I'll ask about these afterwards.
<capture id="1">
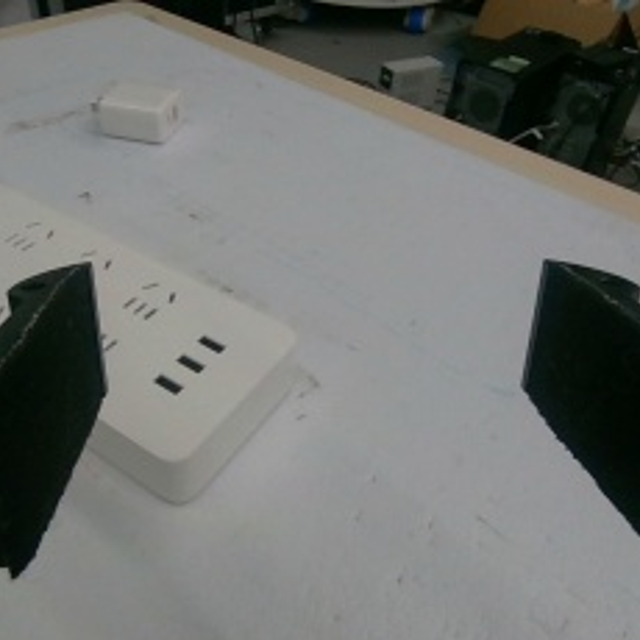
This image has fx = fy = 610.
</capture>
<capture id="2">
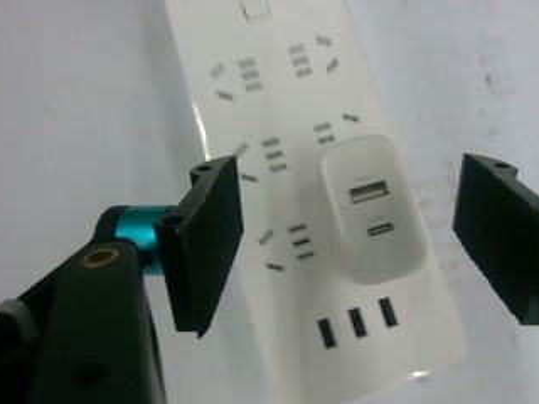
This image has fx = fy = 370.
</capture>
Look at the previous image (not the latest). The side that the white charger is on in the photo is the left.
